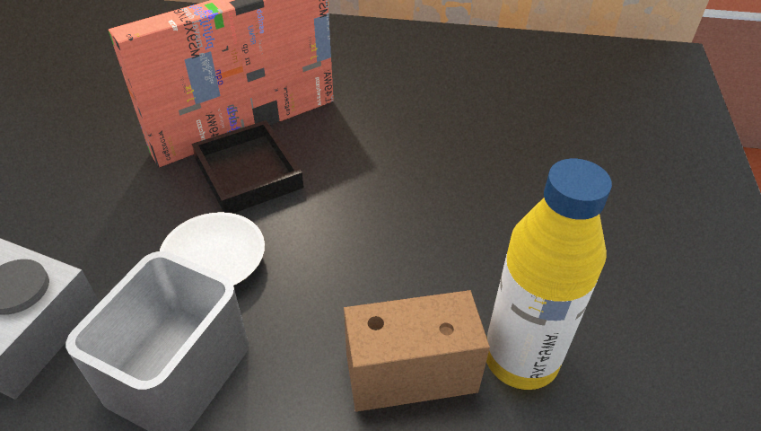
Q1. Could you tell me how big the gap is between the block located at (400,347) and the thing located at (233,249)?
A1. 9.0 cm

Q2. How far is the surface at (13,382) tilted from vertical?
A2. 0 degrees

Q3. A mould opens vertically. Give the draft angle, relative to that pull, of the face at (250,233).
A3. 42 degrees

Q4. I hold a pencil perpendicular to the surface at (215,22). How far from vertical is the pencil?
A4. 90 degrees

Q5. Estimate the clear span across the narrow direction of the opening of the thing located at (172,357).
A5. 5.8 cm

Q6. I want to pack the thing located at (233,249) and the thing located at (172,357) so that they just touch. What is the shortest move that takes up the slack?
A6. 0.5 cm

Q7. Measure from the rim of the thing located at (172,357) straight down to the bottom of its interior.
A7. 5.8 cm

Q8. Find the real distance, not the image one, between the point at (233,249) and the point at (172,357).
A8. 9.8 cm

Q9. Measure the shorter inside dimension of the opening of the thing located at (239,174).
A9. 6.0 cm

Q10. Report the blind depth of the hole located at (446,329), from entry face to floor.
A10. 0.4 cm

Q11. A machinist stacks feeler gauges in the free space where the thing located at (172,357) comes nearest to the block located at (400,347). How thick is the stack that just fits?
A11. 6.7 cm

